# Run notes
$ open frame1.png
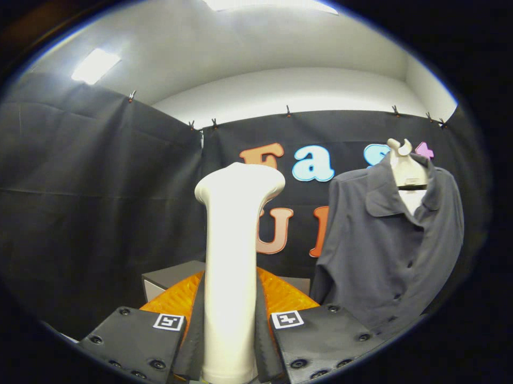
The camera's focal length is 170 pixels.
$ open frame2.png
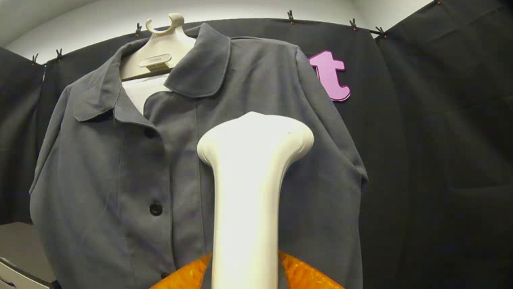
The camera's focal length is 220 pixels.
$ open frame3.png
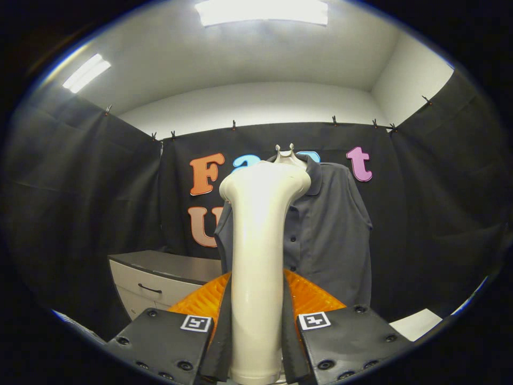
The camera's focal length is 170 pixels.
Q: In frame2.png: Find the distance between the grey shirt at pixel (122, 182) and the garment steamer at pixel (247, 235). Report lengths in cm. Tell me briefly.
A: Straight line: 19 centimetres.
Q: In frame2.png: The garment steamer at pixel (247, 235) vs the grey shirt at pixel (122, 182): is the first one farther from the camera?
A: No
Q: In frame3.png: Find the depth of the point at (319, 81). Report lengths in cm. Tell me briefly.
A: 205 centimetres or so.
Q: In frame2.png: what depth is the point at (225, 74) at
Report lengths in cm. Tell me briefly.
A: I'd say 27 centimetres.
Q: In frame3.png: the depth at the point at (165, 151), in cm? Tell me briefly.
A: Roughly 143 centimetres.
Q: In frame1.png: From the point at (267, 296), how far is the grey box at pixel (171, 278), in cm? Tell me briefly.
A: About 59 centimetres.
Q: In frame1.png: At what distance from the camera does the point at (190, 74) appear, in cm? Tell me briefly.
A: The point at (190, 74) sits about 190 centimetres away.
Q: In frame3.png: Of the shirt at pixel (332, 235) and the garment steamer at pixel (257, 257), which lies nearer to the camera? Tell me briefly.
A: I'd say the garment steamer.
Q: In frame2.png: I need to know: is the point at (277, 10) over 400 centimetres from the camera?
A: No
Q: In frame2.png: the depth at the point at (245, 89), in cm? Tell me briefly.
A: The point at (245, 89) sits about 26 centimetres away.
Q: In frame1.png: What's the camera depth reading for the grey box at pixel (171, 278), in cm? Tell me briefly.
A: 50 centimetres or so.
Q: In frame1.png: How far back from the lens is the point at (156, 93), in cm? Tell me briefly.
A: About 217 centimetres from the camera.
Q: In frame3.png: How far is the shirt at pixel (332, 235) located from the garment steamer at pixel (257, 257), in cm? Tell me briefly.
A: Just about 41 centimetres.
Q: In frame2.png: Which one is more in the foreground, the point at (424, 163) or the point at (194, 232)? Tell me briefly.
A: The point at (194, 232), I think.
